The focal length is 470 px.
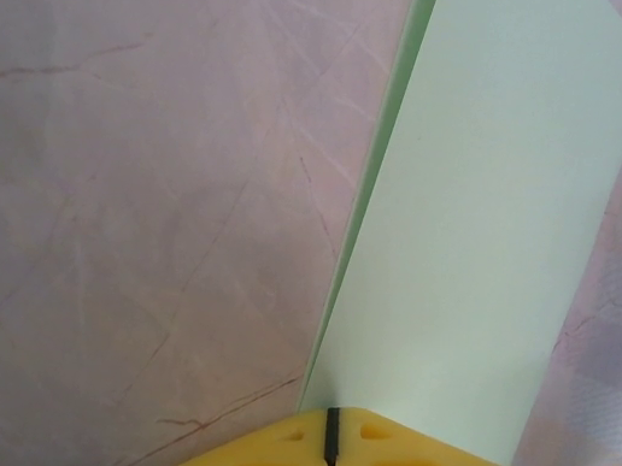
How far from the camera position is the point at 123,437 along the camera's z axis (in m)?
0.066

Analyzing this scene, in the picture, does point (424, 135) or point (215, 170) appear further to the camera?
point (424, 135)

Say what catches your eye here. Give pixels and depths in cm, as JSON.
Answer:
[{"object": "paper", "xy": [490, 207], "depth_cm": 10.8}]

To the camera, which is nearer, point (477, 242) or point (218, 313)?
point (218, 313)

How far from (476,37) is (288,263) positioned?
57 mm

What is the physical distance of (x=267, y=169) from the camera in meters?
0.070

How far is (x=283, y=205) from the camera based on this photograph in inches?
2.88

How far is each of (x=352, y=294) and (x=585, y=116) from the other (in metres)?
0.089

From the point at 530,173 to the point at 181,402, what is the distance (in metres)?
0.096

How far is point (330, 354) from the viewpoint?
8.7 centimetres

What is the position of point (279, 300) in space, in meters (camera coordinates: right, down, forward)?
(-0.005, 0.011, 0.077)

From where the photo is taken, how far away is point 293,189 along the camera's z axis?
7.4cm

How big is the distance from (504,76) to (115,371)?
9.2cm

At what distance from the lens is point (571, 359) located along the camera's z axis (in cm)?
16.7

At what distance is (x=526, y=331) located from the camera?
0.137 metres

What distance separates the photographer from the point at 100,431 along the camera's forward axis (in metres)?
0.063

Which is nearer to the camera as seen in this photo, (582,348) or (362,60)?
(362,60)

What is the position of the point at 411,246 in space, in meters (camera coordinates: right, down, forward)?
(0.020, 0.003, 0.094)
